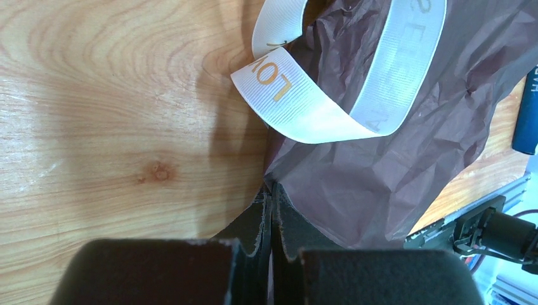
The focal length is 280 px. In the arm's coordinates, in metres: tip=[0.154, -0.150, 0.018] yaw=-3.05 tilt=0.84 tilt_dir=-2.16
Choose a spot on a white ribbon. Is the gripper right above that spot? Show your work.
White ribbon: pixel (286, 98)
Spot straight below the gripper: (255, 178)
Error right in the image ≈ -0.006 m (as if seen from straight overhead; perspective puts the point's pixel right of the landing spot)
Error up in the image ≈ 0.049 m
Image right, in the arm's axes = (cos(yaw), sin(yaw)) = (cos(-3.05), sin(-3.05)) = (-0.996, -0.091)
Image up, in the arm's axes = (-sin(yaw), cos(yaw)) = (0.091, -0.996)
Move = error right × image right + error up × image up = -0.006 × (-0.996, -0.091) + 0.049 × (0.091, -0.996) = (0.010, -0.048) m
Goal = tip + move = (0.154, -0.150) + (0.010, -0.048) = (0.164, -0.198) m
Distance to move = √(0.010² + (-0.048)²) = 0.049 m
Lined up (within 0.02 m)? 0.049 ≥ 0.02, so no
